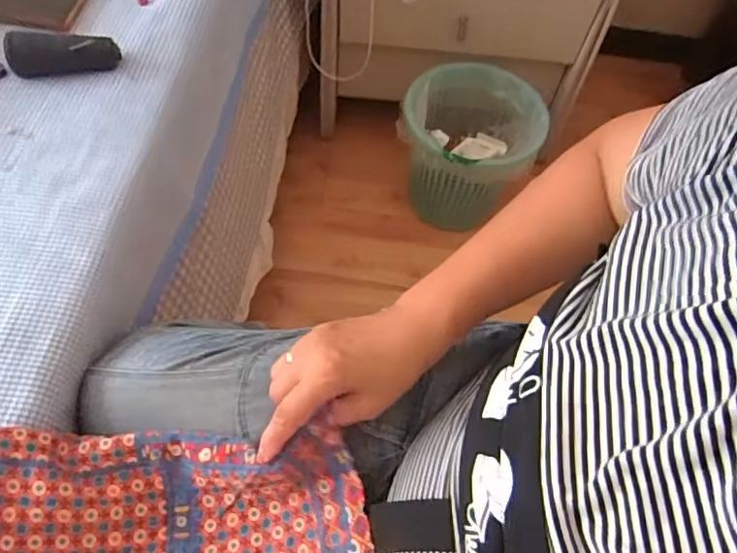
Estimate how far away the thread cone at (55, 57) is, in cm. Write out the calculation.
Edges: (3, 54), (122, 54)
Physical size: about 12.5 cm
Apparent size = 122 - 3 = 119 px
Focal length: about 570 px
Distance = focal length * physical size / apparent size = 570 * 12.5 / 119 = 59.9 cm
